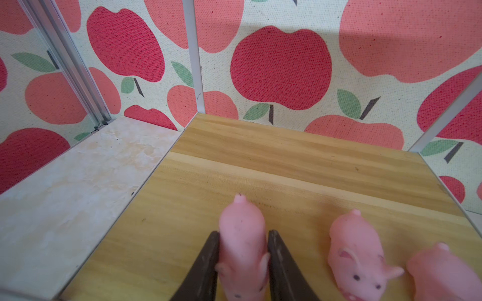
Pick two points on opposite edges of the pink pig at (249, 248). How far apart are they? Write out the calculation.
Actual span ~ 2.3 cm
Edge pixels: (220, 246), (267, 250)
Span in pixels = sqrt((267 - 220)**2 + (250 - 246)**2) = 47 px
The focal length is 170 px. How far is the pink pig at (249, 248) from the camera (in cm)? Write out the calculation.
Distance = focal length * actual span / span in pixels = 170 * 2.3 / 47 = 8.3 cm
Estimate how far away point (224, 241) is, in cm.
8.3
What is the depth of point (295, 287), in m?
0.063
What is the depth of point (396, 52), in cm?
26.0
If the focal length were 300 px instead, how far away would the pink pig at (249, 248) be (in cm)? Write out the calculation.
Distance = focal length * actual span / span in pixels = 300 * 2.3 / 47 = 14.7 cm
